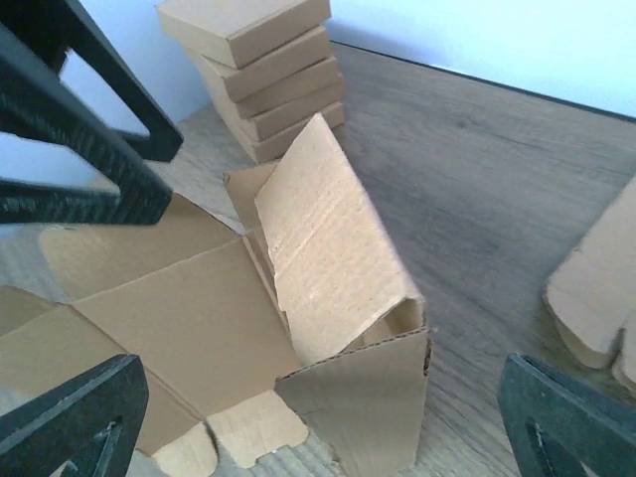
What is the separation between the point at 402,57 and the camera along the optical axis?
2.107 feet

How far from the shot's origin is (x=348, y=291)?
0.111 m

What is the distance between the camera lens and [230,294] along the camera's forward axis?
218mm

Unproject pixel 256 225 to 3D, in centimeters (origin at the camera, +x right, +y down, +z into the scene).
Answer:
(-2.8, -0.6, 18.2)

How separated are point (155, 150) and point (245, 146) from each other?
0.355 m

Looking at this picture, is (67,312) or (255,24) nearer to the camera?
(67,312)

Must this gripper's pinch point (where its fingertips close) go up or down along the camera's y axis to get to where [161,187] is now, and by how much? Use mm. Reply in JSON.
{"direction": "up", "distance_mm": 51}

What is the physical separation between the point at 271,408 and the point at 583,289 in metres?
0.272

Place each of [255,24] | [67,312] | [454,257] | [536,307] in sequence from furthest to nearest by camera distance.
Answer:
[255,24] → [454,257] → [536,307] → [67,312]

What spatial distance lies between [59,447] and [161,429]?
0.849ft

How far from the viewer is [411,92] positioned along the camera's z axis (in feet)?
1.805

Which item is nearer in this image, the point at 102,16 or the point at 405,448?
the point at 405,448

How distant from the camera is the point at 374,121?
1.727ft

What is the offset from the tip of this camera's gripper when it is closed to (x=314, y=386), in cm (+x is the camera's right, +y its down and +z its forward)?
(-0.2, 0.9, 1.8)

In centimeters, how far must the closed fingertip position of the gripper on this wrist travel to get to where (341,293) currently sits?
2.6

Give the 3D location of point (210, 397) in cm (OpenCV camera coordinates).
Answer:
(-8.0, 12.1, 29.2)

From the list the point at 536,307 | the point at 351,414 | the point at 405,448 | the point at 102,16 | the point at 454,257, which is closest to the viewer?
the point at 351,414

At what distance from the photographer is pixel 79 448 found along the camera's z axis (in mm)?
71

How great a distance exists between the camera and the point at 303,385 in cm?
11.1

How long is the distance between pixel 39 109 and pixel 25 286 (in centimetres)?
46.8

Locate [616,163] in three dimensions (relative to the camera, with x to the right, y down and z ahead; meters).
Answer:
(0.313, -0.078, 0.399)

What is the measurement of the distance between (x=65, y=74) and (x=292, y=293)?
1.937 ft

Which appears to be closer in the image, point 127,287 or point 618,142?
point 127,287

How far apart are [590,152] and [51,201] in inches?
19.27

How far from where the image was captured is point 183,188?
520 mm

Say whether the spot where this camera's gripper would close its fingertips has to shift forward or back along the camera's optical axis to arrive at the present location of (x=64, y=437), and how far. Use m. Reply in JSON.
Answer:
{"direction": "back", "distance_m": 0.029}

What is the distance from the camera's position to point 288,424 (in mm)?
303
